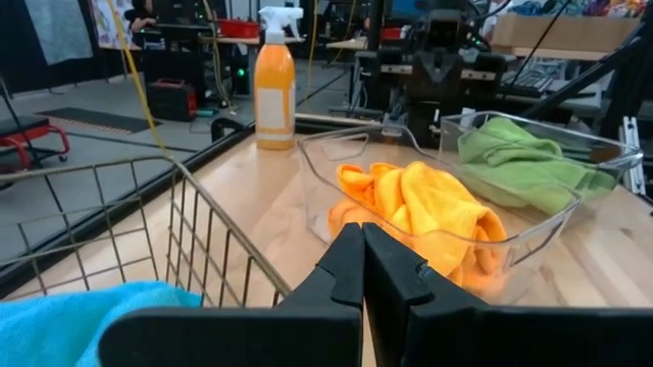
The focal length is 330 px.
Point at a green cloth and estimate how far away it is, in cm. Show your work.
Position in the image: (515, 159)
Opposite edges: (458, 139), (574, 196)
Span in the image = √((574 - 458)² + (196 - 139)²) = 129 px
Actual span ≈ 17.9 cm
Depth = focal length · actual span / span in the image = 330 · 17.9 / 129 = 45.8 cm
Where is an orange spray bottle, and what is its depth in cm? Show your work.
Position in the image: (275, 64)
Opposite edges: (254, 76), (294, 79)
Span in the image = √((294 - 254)² + (79 - 76)²) = 40 px
Actual span ≈ 7.3 cm
Depth = focal length · actual span / span in the image = 330 · 7.3 / 40 = 60.2 cm
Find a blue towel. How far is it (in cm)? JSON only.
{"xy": [53, 325], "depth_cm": 17.0}
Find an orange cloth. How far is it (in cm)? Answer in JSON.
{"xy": [413, 198], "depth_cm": 32.2}
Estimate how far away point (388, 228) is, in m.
0.300
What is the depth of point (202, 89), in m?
4.301
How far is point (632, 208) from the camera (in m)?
0.510
